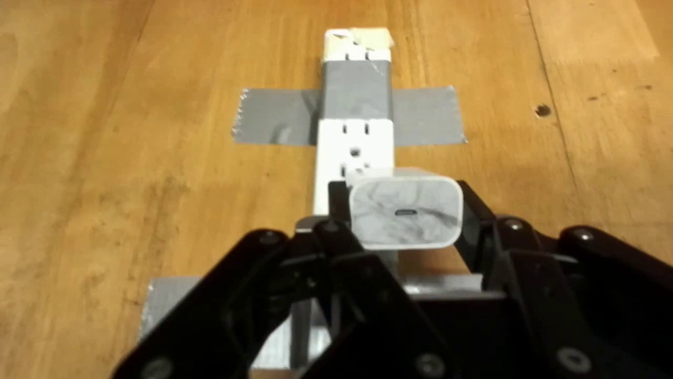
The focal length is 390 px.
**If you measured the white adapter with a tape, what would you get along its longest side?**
0.04 meters

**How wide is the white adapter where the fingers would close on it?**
0.03 meters

